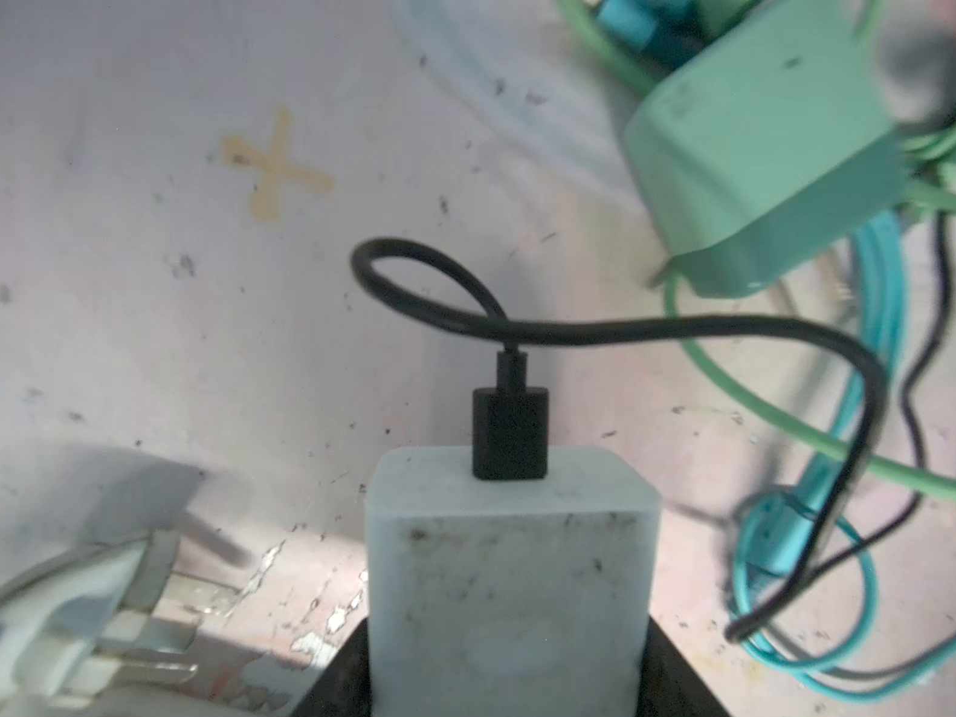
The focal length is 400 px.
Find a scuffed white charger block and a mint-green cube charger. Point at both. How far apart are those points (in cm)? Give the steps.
Scuffed white charger block: pixel (512, 567), depth ≈ 6.9 cm
Mint-green cube charger: pixel (765, 159), depth ≈ 8.2 cm
Offset across the image ≈ 8.9 cm
Depth offset = 8.2 - 6.9 = 1.3 cm
Distance = sqrt(offset across the image^2 + depth offset^2) = sqrt(8.9^2 + 1.3^2) = 9.0 cm
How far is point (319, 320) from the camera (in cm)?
10.2
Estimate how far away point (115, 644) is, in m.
0.080
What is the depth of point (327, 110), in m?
0.094
